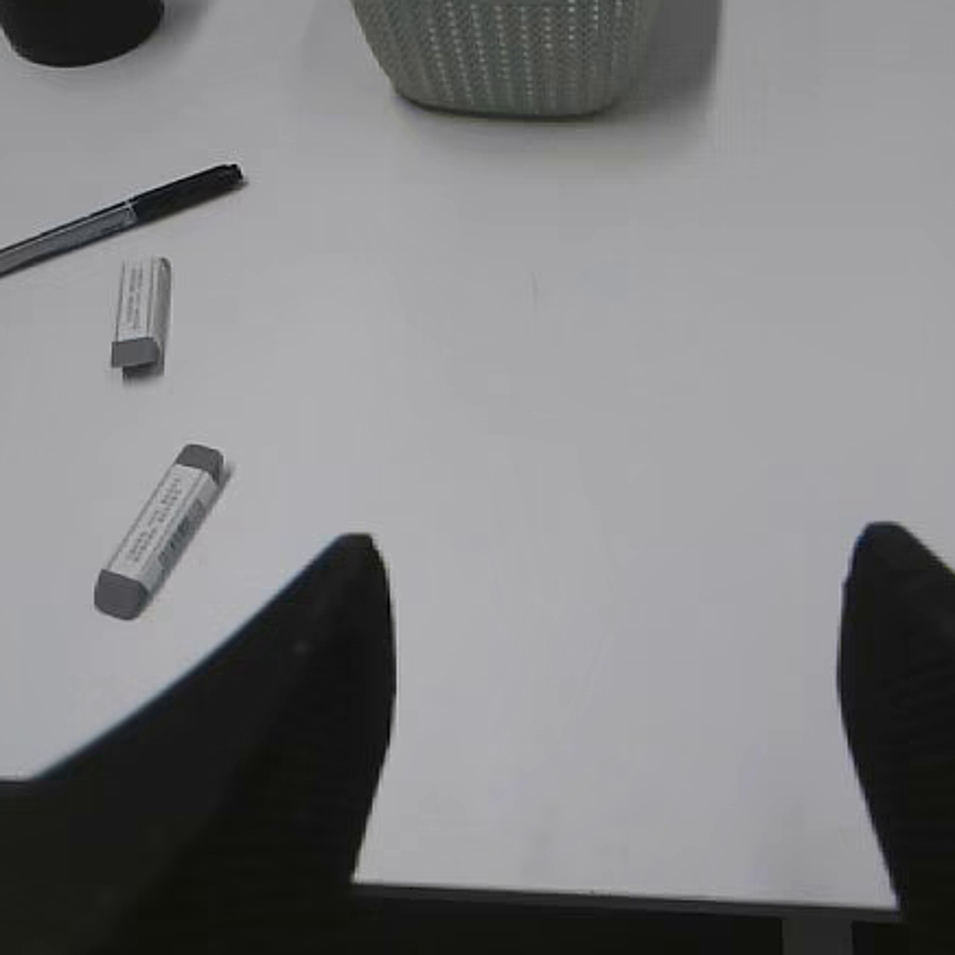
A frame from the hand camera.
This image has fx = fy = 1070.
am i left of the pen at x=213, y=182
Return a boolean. false
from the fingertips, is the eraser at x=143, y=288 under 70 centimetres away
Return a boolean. true
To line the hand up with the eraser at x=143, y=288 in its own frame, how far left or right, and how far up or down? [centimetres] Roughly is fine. left 19 centimetres and down 7 centimetres
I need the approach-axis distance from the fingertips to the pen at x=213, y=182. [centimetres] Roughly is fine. approx. 39 centimetres
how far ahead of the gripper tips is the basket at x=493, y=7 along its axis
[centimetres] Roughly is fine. approx. 39 centimetres
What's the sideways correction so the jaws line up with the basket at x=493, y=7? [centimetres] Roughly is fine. left 5 centimetres
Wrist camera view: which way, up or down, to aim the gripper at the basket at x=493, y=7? up
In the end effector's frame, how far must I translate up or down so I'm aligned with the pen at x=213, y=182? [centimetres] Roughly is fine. down 4 centimetres
